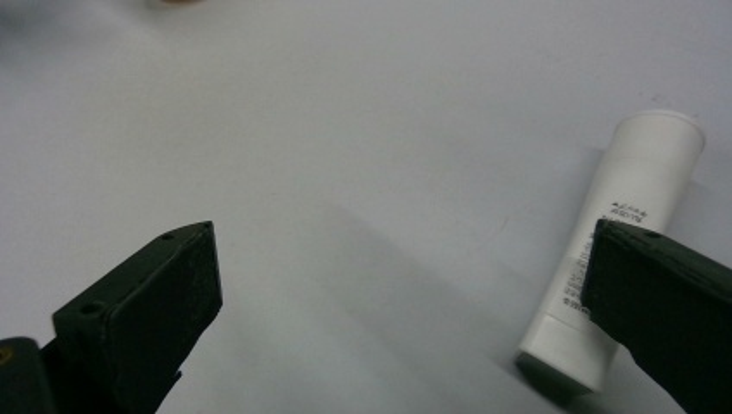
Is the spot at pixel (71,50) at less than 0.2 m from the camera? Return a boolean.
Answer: False
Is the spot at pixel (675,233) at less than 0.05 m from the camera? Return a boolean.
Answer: False
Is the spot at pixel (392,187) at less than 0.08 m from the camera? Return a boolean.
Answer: False
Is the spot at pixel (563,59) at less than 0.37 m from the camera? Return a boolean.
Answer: True
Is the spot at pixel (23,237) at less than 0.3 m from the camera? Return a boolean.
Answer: True
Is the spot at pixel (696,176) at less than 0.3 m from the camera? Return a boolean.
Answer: True
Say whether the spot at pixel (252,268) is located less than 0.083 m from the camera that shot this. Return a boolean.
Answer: False
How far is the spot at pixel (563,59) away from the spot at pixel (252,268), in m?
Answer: 0.161
